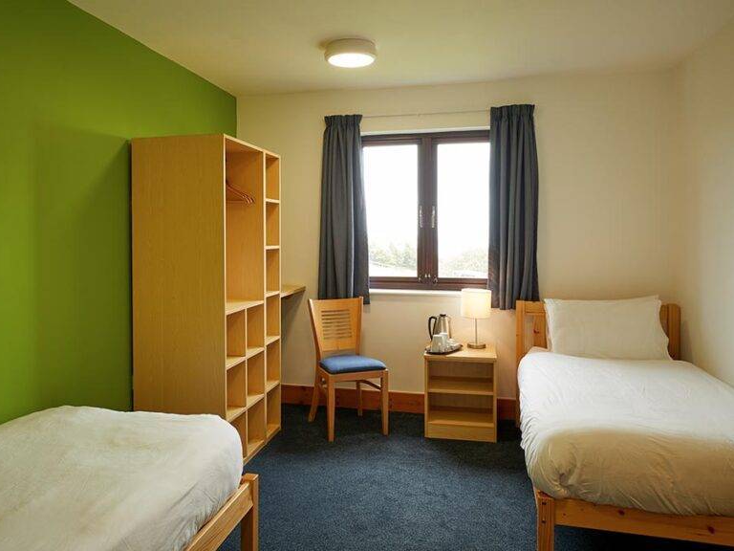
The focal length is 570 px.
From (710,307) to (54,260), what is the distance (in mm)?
3680

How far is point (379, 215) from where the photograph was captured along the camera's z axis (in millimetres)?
4571

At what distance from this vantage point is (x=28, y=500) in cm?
158

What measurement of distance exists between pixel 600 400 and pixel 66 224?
2.67 m

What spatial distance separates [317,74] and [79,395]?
2.61 metres

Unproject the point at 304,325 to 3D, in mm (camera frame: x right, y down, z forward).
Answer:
(-514, 408, 4599)

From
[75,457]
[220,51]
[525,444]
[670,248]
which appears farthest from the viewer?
[670,248]

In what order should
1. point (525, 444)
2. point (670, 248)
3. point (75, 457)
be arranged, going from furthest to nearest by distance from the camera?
point (670, 248), point (525, 444), point (75, 457)

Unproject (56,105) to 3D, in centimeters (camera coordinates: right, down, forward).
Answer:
(-147, -80, 259)

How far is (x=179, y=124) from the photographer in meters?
3.68

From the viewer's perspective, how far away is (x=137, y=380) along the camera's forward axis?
10.3ft

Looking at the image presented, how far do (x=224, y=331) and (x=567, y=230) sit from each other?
8.48 ft

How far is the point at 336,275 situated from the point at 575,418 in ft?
7.79

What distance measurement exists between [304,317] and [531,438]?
8.17 feet

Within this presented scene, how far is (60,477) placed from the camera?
174cm

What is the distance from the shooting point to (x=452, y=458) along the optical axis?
3557 millimetres

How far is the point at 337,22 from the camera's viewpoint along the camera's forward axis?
3.06m

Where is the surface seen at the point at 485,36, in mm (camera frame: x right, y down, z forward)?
(676, -1378, 3347)

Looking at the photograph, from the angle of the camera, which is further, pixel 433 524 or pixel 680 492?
pixel 433 524

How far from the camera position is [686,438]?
2.21 metres

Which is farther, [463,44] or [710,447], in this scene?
[463,44]

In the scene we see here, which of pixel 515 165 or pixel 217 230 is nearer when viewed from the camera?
pixel 217 230

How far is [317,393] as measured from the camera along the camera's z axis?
4137 millimetres
